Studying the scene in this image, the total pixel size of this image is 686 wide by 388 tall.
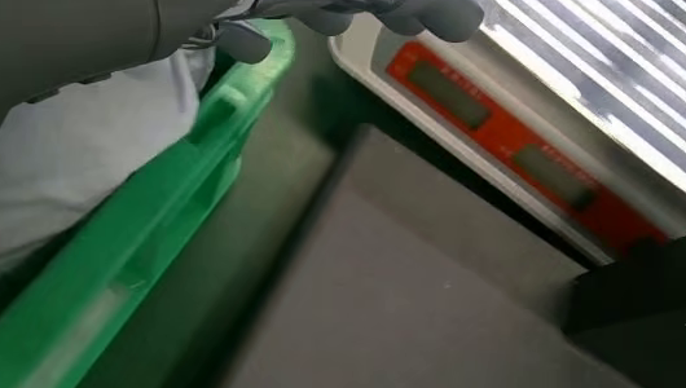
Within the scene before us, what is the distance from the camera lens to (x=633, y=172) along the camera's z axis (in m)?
0.317

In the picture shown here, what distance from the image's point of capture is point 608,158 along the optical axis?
317 mm

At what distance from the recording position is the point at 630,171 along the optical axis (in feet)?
1.039

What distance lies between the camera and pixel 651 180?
31.5 cm

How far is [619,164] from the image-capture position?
317 millimetres

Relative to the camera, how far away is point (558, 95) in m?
0.316
